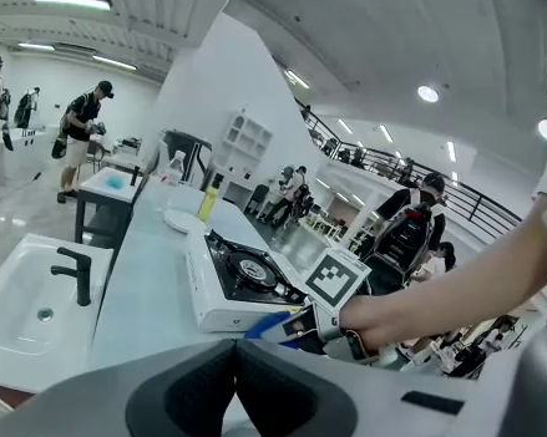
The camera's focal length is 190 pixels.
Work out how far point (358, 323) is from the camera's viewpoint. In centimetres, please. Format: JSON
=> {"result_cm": 22.4}
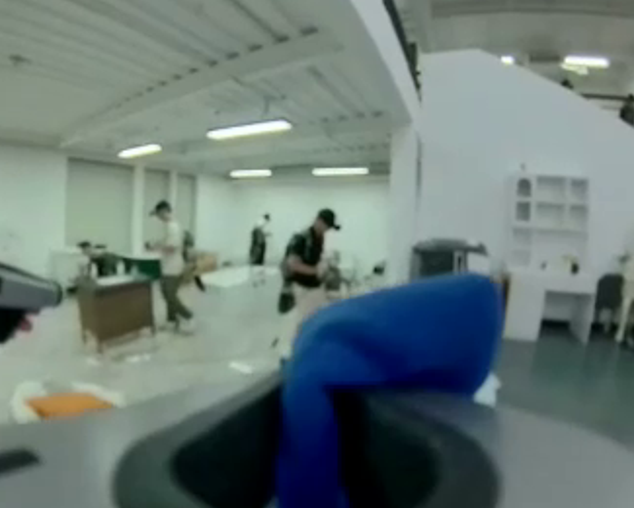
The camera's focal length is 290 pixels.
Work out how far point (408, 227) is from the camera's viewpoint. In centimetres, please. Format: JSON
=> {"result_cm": 304.6}
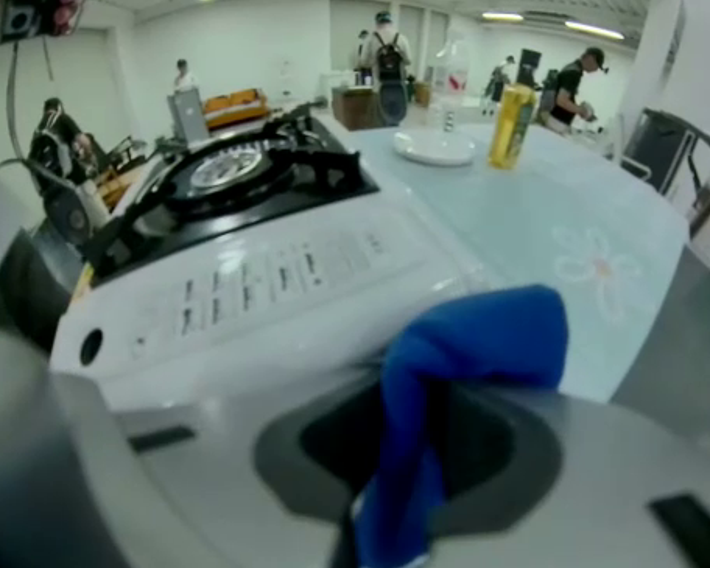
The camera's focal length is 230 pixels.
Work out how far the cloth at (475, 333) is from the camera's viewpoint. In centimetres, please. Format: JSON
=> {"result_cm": 7.6}
